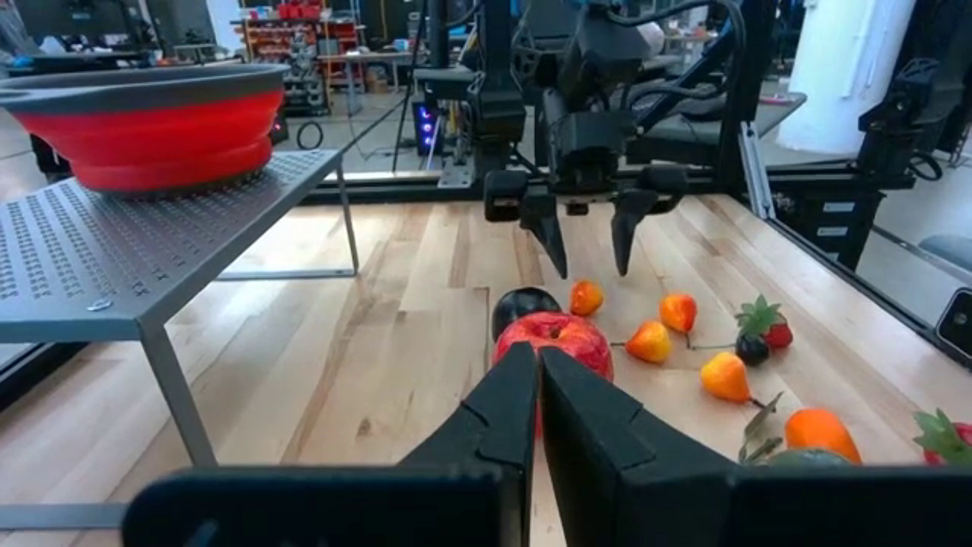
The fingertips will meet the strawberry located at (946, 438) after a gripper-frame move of twenty-seven centimetres right, fourteen centimetres down and fifteen centimetres forward.
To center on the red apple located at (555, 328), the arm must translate right.
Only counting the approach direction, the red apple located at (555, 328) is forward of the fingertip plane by twenty centimetres.
